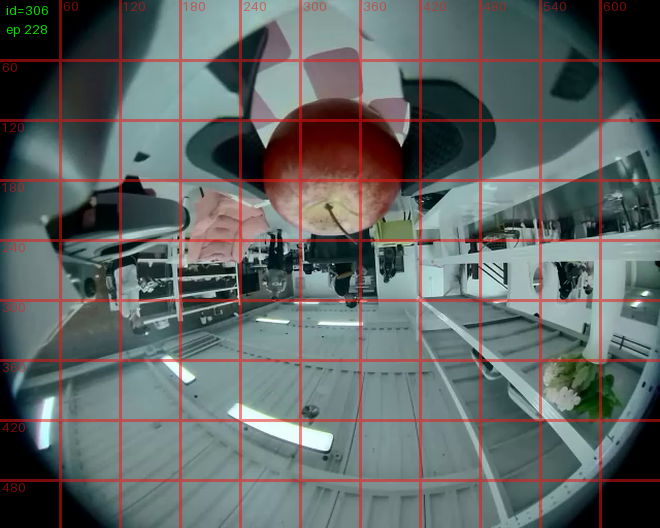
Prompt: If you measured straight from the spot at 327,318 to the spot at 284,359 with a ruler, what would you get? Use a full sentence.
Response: From the spot at 327,318 to the spot at 284,359 it is 2.33 m.

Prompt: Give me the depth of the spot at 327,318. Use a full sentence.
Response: Seen from the camera, the spot at 327,318 lies at a depth of 5.01 m.

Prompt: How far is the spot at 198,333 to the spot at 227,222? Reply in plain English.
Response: Straight-line distance, the spot at 198,333 to the spot at 227,222: 4.26 m.

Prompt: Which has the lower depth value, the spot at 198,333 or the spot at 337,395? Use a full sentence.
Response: In this photo, of the spot at 198,333 and the spot at 337,395, the one closer to the camera is the spot at 337,395.

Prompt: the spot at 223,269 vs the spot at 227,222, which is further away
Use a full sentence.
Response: Of the spot at 223,269 and the spot at 227,222, the more remote from the camera is the spot at 223,269.

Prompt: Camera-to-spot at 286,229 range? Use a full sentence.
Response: The spot at 286,229 lies at roughly 3.53 m from the camera.

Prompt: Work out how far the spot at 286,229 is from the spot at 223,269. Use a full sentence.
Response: Between the spot at 286,229 and the spot at 223,269, the distance is 2.65 m.

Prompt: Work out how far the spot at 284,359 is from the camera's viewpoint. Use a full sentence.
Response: The z-distance from the camera to the spot at 284,359 is 2.86 m.

